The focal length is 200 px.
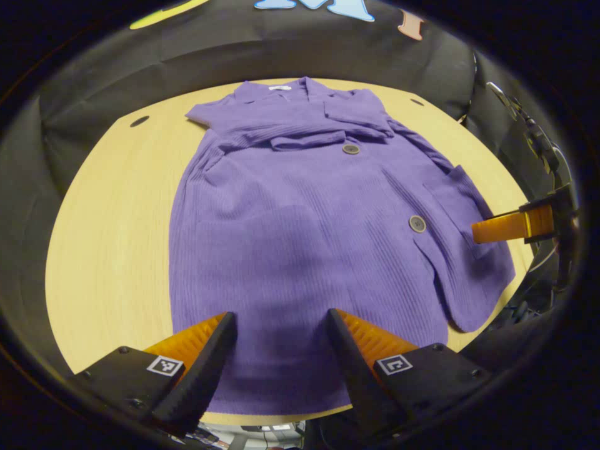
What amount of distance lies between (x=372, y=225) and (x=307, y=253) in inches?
2.96

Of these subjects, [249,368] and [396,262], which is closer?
[249,368]

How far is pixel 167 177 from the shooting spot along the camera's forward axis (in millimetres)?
217

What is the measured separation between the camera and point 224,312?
5.01 inches

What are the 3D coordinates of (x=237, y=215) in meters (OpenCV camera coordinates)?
(-0.059, -0.010, 0.183)

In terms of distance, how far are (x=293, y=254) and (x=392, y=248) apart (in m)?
0.09

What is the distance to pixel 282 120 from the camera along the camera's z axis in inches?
9.79

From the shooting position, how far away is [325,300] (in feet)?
0.47

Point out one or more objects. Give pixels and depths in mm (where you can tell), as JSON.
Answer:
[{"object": "purple garment", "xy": [307, 232], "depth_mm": 172}, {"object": "light wooden table", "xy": [107, 250]}]

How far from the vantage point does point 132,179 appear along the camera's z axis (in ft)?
0.71

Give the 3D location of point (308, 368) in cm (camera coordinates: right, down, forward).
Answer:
(1.0, 12.3, 11.5)

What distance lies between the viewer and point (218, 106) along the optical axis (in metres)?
0.30

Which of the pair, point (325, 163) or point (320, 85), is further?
point (320, 85)

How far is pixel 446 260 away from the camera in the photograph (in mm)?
171

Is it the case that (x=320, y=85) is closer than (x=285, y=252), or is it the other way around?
(x=285, y=252)

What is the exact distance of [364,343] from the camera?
0.09 meters

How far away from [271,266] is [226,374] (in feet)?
0.37

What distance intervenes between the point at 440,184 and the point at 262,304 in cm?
29.0
